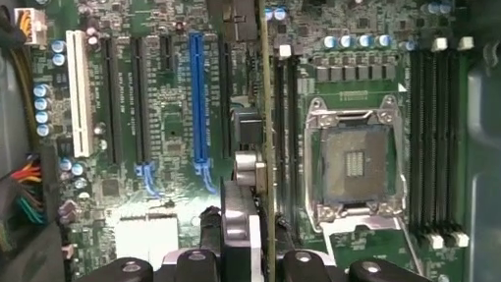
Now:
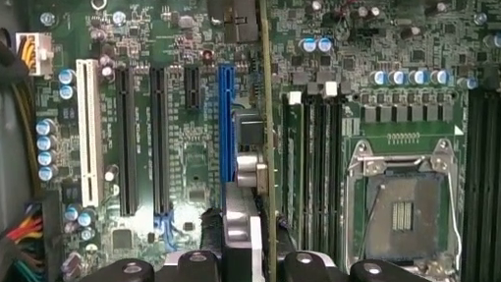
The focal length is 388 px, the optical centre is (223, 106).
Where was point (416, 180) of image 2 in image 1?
[365, 131]
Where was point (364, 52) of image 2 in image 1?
[316, 21]
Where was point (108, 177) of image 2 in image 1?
[96, 132]
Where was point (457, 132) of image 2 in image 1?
[401, 89]
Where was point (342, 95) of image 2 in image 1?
[295, 56]
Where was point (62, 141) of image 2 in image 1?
[56, 103]
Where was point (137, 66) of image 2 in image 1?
[119, 37]
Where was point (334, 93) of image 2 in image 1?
[288, 55]
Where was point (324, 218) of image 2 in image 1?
[286, 167]
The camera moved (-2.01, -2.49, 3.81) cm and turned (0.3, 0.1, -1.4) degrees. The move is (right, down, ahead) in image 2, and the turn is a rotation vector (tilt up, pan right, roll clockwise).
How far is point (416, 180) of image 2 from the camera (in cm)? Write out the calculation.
Same point in image 1: (365, 131)
Lens distortion: small
Corrected for the turn = (365, 131) rotated by (-0.3, -0.1, 1.4) degrees = (364, 136)
Disparity in x = 364 - 416 = -52 px
Pixels from centre = 364 - 223 = 141 px
Depth = (focal length * move right - pixels from centre * move ahead) / disparity = (388 * (-2.01) - 141 * 3.81) / (-52) = (-779.88 - 537.21) / (-52) = -1317.09 / (-52) = 25.3 cm
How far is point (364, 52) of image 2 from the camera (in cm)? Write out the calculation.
Same point in image 1: (316, 21)
Lens distortion: small
Corrected for the turn = (316, 21) rotated by (-0.3, -0.1, 1.4) degrees = (317, 25)
Disparity in x = 317 - 364 = -47 px
Pixels from centre = 317 - 223 = 94 px
Depth = (focal length * move right - pixels from centre * move ahead) / disparity = (388 * (-2.01) - 94 * 3.81) / (-47) = (-779.88 - 358.14) / (-47) = -1138.02 / (-47) = 24.2 cm
